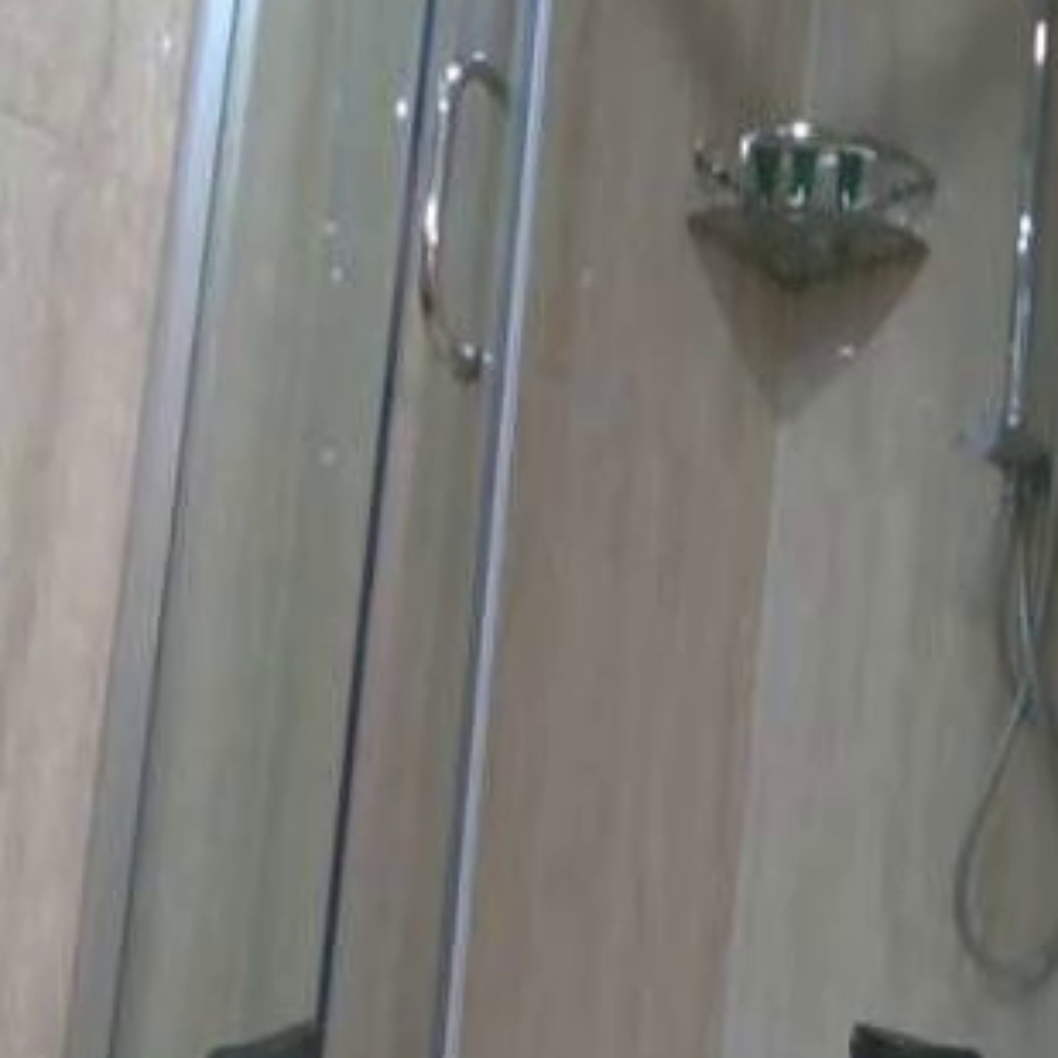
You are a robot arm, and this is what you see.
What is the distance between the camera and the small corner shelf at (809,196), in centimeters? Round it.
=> About 142 cm
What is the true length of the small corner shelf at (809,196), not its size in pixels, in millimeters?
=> About 275 mm
